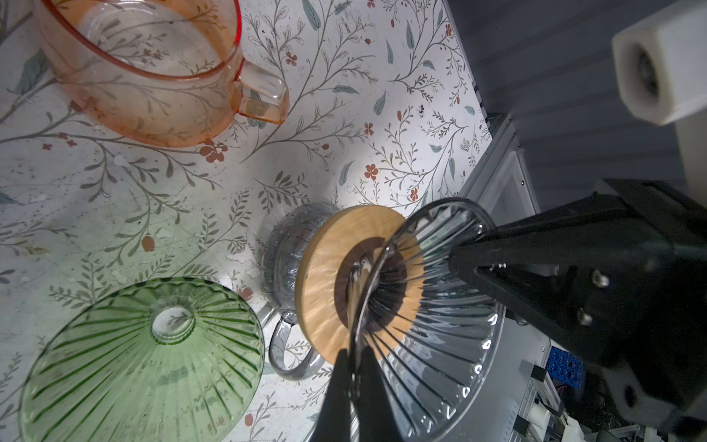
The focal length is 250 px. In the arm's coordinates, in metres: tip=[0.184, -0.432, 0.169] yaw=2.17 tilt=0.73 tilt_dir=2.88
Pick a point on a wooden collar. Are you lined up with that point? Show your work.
Wooden collar: at (324, 264)
Where the gripper would land if lowered straight down: (299, 320)
Gap right in the image ~ 0.016 m
Gap up in the image ~ 0.027 m
Image right, in the arm's axes = (cos(yaw), sin(yaw)) = (cos(2.17), sin(2.17)) = (-0.564, 0.826)
Image up, in the arm's axes = (-sin(yaw), cos(yaw)) = (-0.826, -0.564)
Move = gap right * image right + gap up * image up = 0.016 * (-0.564, 0.826) + 0.027 * (-0.826, -0.564) = (-0.031, -0.002) m
Goal = tip + move = (0.184, -0.432) + (-0.031, -0.002) = (0.153, -0.434) m
Length of the move = sqrt((-0.031)**2 + (-0.002)**2) = 0.031 m
Lined up (within 0.02 m)? 0.031 >= 0.02, so no
